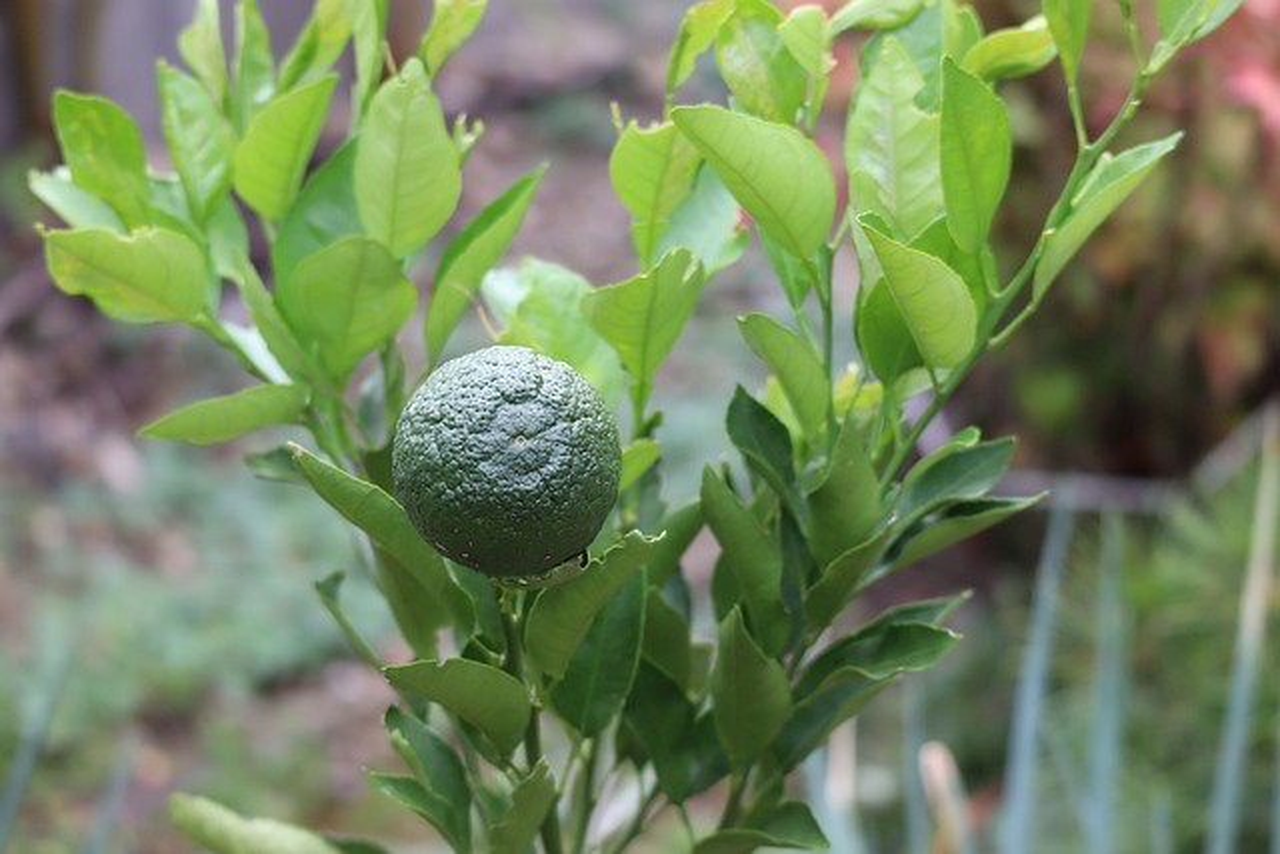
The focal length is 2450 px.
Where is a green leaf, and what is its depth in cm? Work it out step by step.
Position in the image: (475, 259)
Edges: (427, 355), (539, 167)
Size in the image = √((539 - 427)² + (355 - 167)²) = 219 px
Real size ≈ 6.0 cm
Depth = focal length · real size / size in the image = 2450 · 6.0 / 219 = 67.1 cm
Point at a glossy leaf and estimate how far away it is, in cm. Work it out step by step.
Position in the image: (895, 145)
Edges: (887, 39), (903, 237)
Size in the image = √((903 - 887)² + (237 - 39)²) = 199 px
Real size ≈ 5.3 cm
Depth = focal length · real size / size in the image = 2450 · 5.3 / 199 = 65.3 cm
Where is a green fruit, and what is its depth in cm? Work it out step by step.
Position in the image: (507, 463)
Edges: (441, 367), (573, 557)
Size in the image = √((573 - 441)² + (557 - 367)²) = 231 px
Real size ≈ 5.6 cm
Depth = focal length · real size / size in the image = 2450 · 5.6 / 231 = 59.4 cm
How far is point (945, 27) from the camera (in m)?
0.69
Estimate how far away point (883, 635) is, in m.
0.69
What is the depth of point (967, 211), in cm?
63.5
